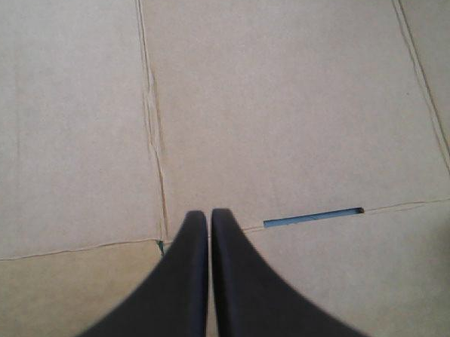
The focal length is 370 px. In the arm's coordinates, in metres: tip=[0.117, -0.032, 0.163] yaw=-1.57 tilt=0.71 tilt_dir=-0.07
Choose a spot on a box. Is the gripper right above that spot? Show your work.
Box: at (269, 90)
Where the gripper would land: (199, 253)
Error right in the image ≈ 0.050 m
Error up in the image ≈ 0.105 m
Image right, in the arm's axes = (cos(yaw), sin(yaw)) = (cos(-1.57), sin(-1.57)) = (0.001, -1.000)
Image up, in the arm's axes = (-sin(yaw), cos(yaw)) = (1.000, 0.001)
Move = error right * image right + error up * image up = 0.050 * (0.001, -1.000) + 0.105 * (1.000, 0.001) = (0.105, -0.050) m
Target = tip + move = (0.117, -0.032) + (0.105, -0.050) = (0.222, -0.082) m
Distance to move = sqrt(0.105^2 + (-0.050)^2) = 0.116 m
Lined up (within 0.02 m)? 0.116 >= 0.02, so no
